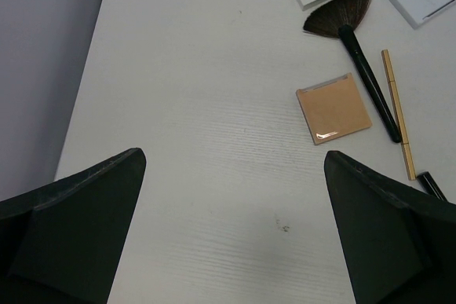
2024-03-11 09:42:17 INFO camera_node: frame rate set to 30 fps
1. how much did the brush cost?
can't tell from the photo
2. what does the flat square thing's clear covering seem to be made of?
clear plastic
3. Which way is the wooden pencil at (398, 111) from the fingertips, left or right, and how far? (in cm)
Right: 17.6 cm
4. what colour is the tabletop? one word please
white
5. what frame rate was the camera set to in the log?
30 fps
